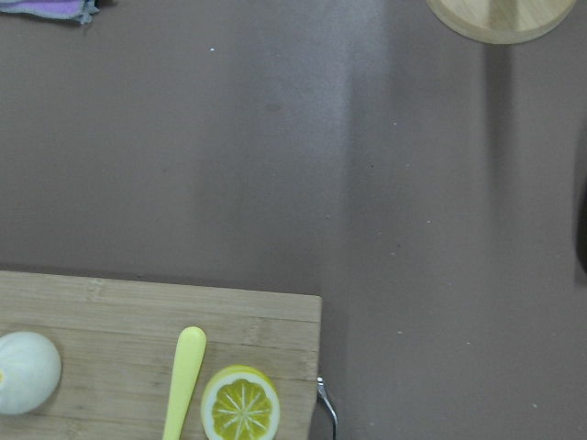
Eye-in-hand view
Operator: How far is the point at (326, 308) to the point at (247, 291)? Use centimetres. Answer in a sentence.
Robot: A straight line from the point at (326, 308) to the point at (247, 291) would be 7 cm long.
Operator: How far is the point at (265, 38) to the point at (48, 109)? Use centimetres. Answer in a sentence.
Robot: A straight line from the point at (265, 38) to the point at (48, 109) would be 21 cm long.
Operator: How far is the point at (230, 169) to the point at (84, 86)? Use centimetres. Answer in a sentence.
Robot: A straight line from the point at (230, 169) to the point at (84, 86) would be 16 cm long.
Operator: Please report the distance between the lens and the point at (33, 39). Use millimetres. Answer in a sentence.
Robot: The point at (33, 39) lies at roughly 407 mm from the camera.
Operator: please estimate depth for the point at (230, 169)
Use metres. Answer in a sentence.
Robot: The point at (230, 169) lies at roughly 0.38 m from the camera.
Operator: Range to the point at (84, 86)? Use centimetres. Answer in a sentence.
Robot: The camera sees the point at (84, 86) at a depth of 40 cm.
